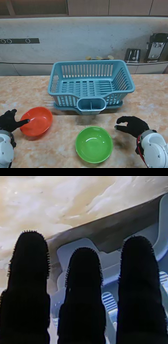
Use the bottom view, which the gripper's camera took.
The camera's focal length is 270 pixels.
pixel (115, 215) camera distance (centimeters)	29.8
pixel (57, 180) camera distance (centimeters)	21.2
pixel (113, 178) distance from viewpoint (centimeters)	23.5
